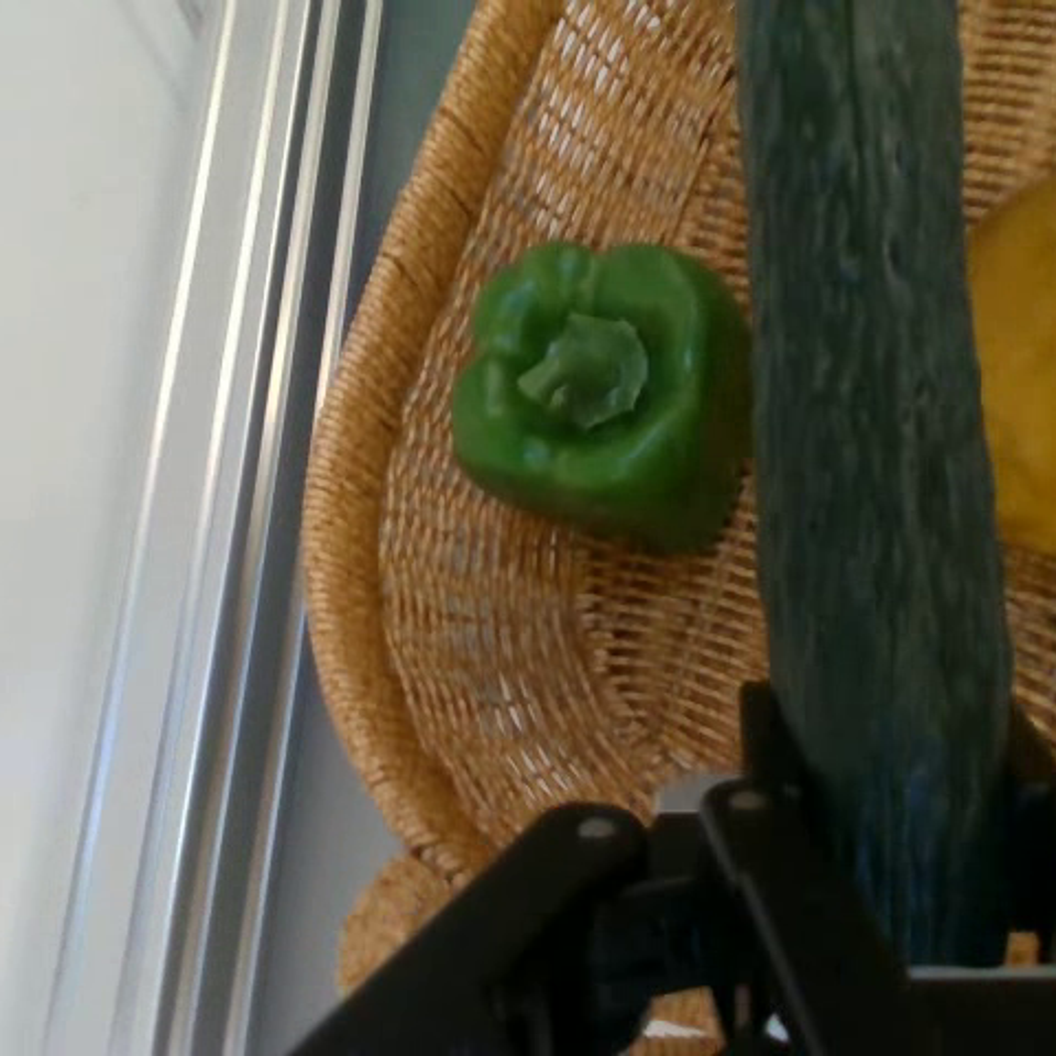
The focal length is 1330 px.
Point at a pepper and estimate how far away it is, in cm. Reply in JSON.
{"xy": [601, 397], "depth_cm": 31.6}
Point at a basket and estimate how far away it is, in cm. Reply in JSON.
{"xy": [520, 665], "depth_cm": 37.6}
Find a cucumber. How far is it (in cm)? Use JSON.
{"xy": [876, 507], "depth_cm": 14.4}
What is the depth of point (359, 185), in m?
0.540
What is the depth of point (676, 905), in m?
0.132
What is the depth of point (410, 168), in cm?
53.0
